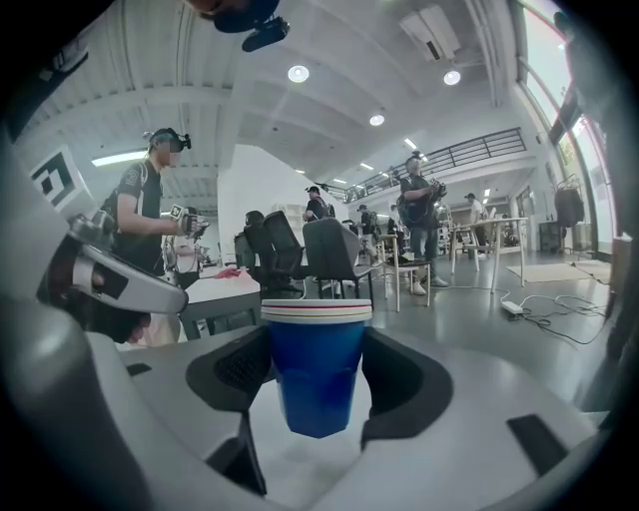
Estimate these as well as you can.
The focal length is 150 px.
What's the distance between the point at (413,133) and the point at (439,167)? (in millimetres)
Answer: 1780 millimetres
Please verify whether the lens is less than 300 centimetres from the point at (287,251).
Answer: yes
